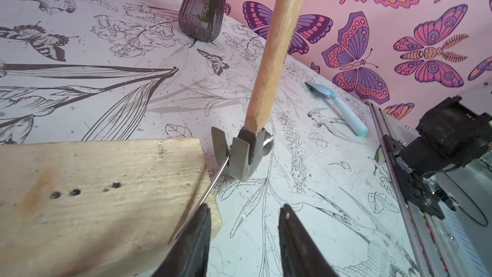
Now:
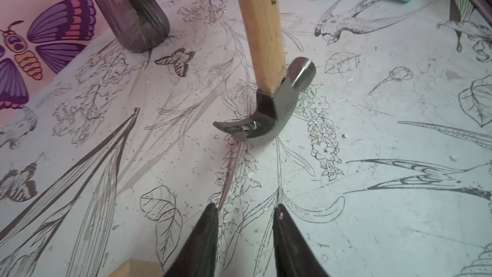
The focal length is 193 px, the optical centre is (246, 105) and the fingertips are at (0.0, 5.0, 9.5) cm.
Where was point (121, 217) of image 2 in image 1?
[146, 126]
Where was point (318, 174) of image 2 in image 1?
[291, 185]
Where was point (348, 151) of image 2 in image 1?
[310, 184]
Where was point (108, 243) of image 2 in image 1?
[131, 135]
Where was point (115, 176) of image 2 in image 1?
[147, 97]
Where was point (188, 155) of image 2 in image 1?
[210, 122]
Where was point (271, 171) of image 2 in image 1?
[264, 166]
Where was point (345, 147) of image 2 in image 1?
[309, 181]
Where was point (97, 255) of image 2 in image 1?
[119, 138]
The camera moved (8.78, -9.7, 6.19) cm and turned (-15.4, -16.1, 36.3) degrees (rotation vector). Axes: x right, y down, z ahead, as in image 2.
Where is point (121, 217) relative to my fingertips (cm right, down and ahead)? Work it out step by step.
Same point in image 1: (146, 126)
Lens distortion: small
Corrected for the turn = (146, 126) rotated by (15.4, 16.1, -36.3) degrees = (219, 111)
Parallax in y = 111 - 217 = -106 px
Pixels from centre = 111 - 105 = 6 px
Depth = (focal length × move down - pixels from centre × move ahead) / parallax = (193 × (-9.7) - 6 × 6.19) / (-106) = (-1872.1 - 37.14) / (-106) = -1909.24 / (-106) = 18.0 cm
Right of the camera ≈ -11.7 cm
Down from the camera ≈ 9.9 cm
Offset = (right, down, depth) - fingertips = (-11.7, 9.9, 18.0) - (0.0, 5.0, 9.5) = (-11.7, 4.9, 8.5) cm
Is that point where the fingertips would close? no
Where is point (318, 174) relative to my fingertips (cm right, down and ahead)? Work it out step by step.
Same point in image 1: (291, 185)
Lens distortion: small
Corrected for the turn = (291, 185) rotated by (15.4, 16.1, -36.3) degrees = (374, 77)
Parallax in y = 77 - 174 = -97 px
Pixels from centre = 77 - 105 = -28 px
Depth = (focal length × move down - pixels from centre × move ahead) / parallax = (193 × (-9.7) - (-28) × 6.19) / (-97) = (-1872.1 - (-173.32)) / (-97) = -1698.78 / (-97) = 17.5 cm
Right of the camera ≈ 6.5 cm
Down from the camera ≈ 5.9 cm
Offset = (right, down, depth) - fingertips = (6.5, 5.9, 17.5) - (0.0, 5.0, 9.5) = (6.5, 0.9, 8.0) cm
Is that point where the fingertips would close? no
